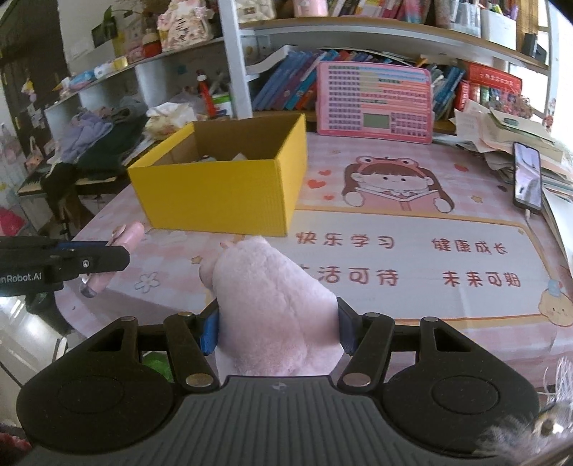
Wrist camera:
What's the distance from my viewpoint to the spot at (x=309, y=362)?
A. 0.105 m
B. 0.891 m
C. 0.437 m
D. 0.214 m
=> A
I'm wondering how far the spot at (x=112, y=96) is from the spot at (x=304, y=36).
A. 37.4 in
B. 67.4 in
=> A
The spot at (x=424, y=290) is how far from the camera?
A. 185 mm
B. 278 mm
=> B
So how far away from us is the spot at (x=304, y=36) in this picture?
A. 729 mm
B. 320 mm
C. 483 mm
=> A
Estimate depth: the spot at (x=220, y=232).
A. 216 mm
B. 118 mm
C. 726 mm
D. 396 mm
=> D
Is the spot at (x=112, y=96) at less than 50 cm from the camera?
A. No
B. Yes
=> A
